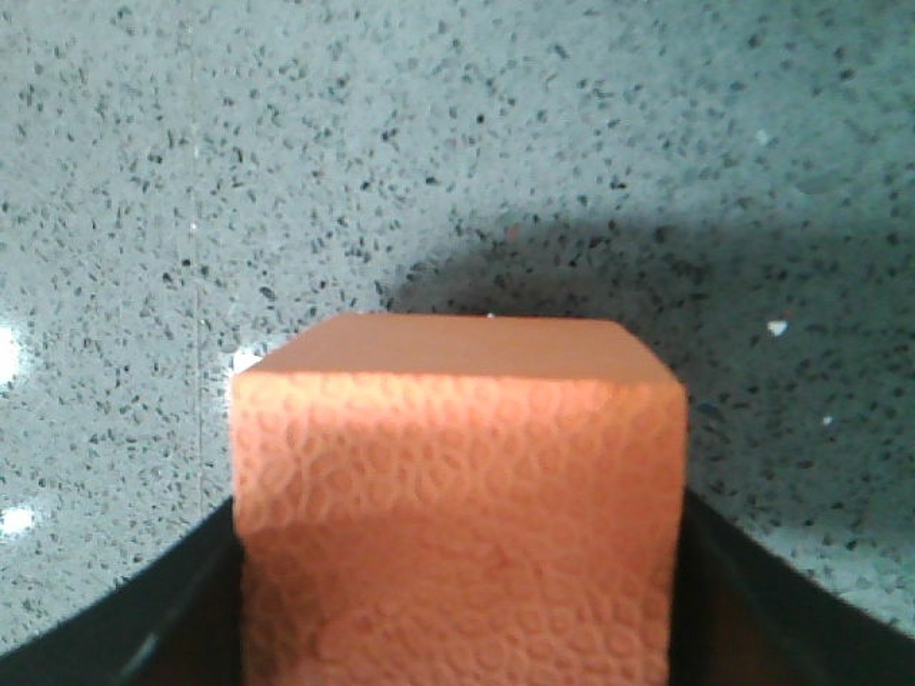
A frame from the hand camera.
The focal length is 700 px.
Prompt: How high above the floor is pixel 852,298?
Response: It's 0.0 inches up.

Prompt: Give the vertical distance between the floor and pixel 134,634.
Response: Its height is 4.0 inches.

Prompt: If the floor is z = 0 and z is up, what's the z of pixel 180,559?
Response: Its height is 3.4 inches.

